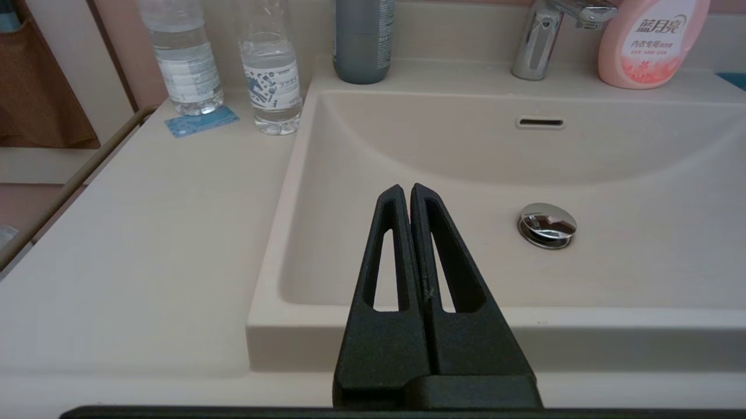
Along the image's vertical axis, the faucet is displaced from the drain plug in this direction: up.
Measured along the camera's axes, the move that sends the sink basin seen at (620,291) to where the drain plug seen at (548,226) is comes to 4.8 cm left, 6.7 cm up and 6.1 cm forward.
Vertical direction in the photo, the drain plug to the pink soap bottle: up.
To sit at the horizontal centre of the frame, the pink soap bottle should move left.
